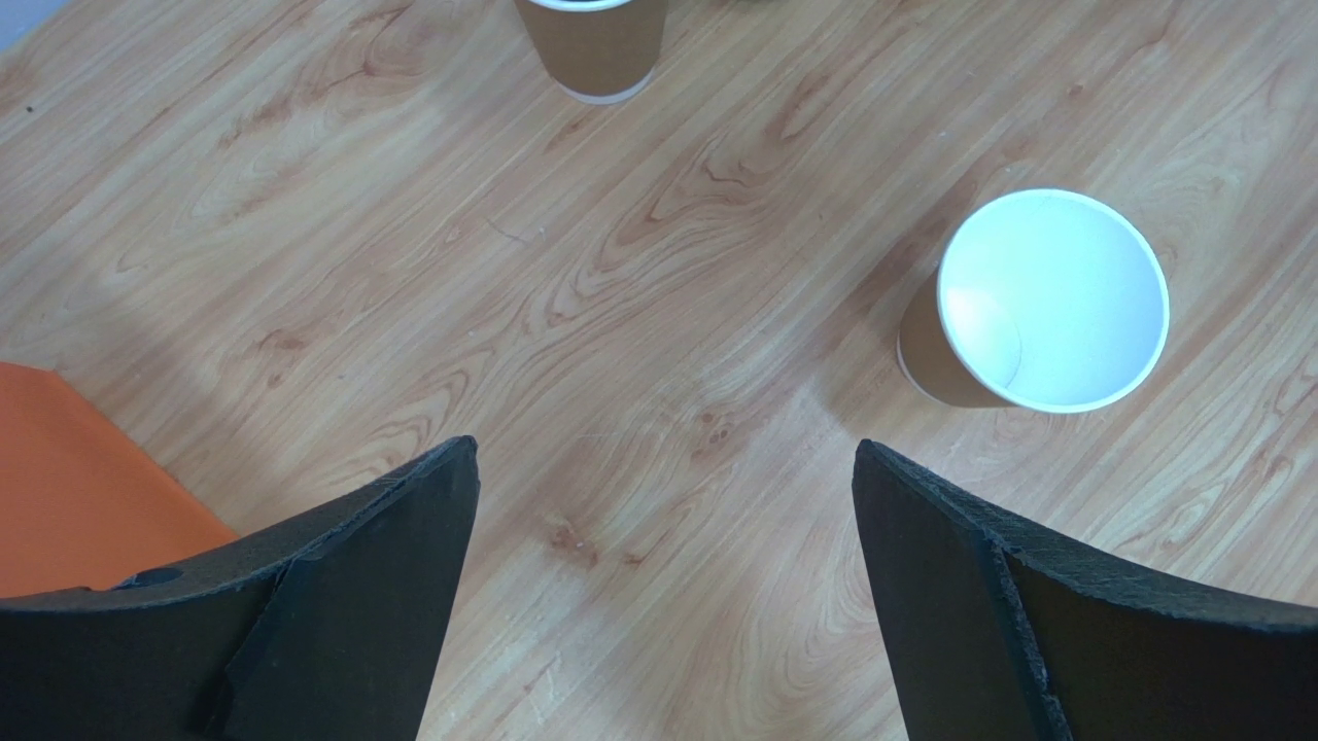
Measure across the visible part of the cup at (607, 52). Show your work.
True size ≈ 6.1 cm
Edges: (538, 52), (659, 52)
Size in pixels = 659 - 538 = 121 px
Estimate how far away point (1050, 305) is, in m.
0.311
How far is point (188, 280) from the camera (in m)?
0.349
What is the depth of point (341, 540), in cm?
8.8
